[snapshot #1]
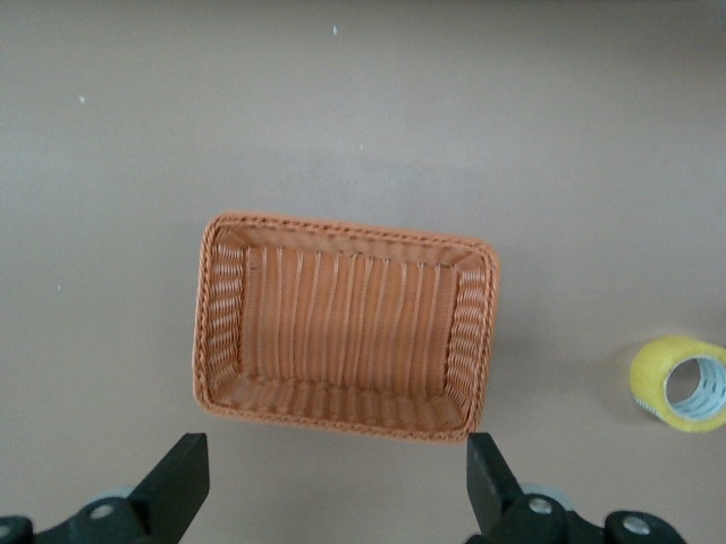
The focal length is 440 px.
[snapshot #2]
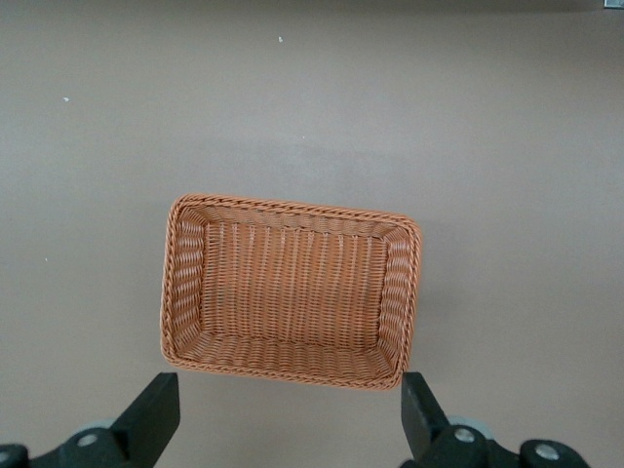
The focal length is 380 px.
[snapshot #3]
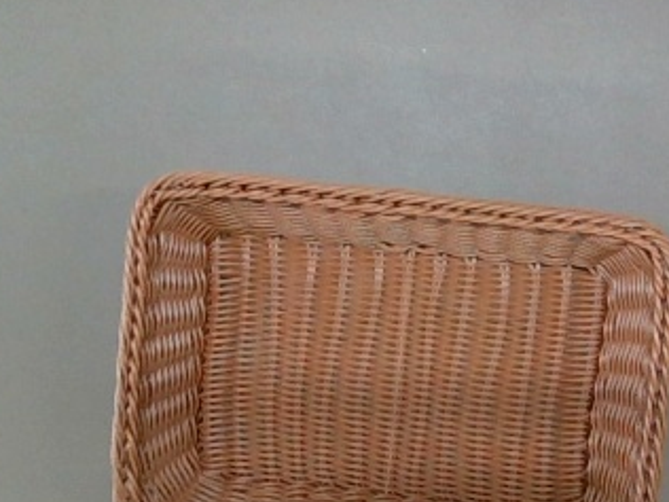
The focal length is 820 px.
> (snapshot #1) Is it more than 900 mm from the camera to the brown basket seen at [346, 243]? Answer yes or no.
no
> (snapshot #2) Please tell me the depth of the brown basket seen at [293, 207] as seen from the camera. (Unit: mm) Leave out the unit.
484
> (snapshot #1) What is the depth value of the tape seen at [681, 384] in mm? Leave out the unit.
575
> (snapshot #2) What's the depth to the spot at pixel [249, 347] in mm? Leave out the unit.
561
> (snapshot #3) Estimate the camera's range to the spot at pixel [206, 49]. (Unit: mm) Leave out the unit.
592
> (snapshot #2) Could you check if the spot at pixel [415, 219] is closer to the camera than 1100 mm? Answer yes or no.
yes
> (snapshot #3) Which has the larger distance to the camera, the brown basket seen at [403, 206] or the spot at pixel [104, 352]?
spot at pixel [104, 352]
